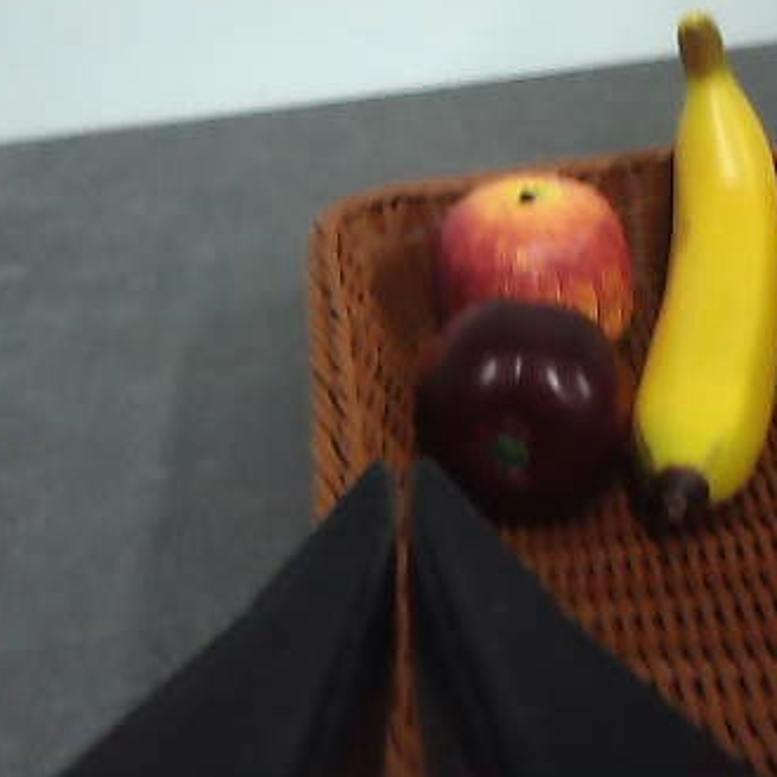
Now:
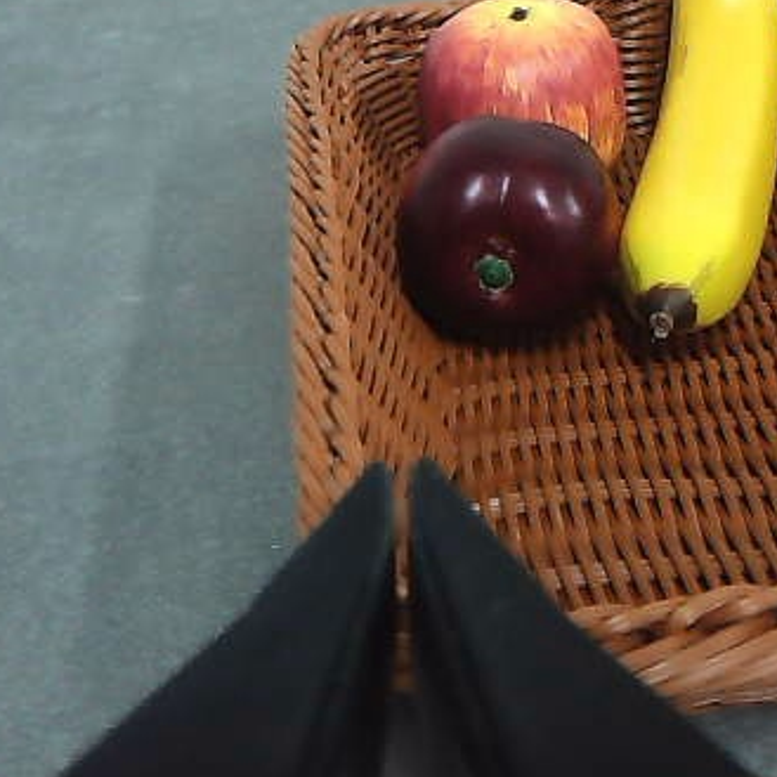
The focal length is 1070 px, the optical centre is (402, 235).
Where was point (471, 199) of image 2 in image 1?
[486, 380]
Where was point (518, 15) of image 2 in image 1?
[525, 198]
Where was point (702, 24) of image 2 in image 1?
[702, 200]
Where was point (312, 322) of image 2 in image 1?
hidden
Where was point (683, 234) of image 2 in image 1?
[692, 416]
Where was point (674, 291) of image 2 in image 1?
[686, 472]
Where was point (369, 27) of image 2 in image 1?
[385, 206]
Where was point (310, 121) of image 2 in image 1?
[329, 302]
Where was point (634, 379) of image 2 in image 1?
[653, 555]
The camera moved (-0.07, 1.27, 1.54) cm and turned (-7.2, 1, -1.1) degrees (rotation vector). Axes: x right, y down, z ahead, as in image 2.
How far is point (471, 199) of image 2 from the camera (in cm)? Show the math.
Match in image 1: (486, 380)
Lens distortion: small
With the camera's turn undone = (486, 380) rotated by (7.2, -1, 1.1) degrees = (465, 246)
Shift in y = 246 - 199 = 47 px
Pixels from centre = 246 - 235 = 11 px
Depth = (focal length * move down - pixels from centre * move ahead) / shift = (1070 * 1.27 - 11 * 1.54) / 47 = (1358.9 - 16.94) / 47 = 1341.96 / 47 = 28.6 cm
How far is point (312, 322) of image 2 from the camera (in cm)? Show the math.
Match in image 1: hidden, so can't triangulate
Depth by eye ≈ 25.0 cm
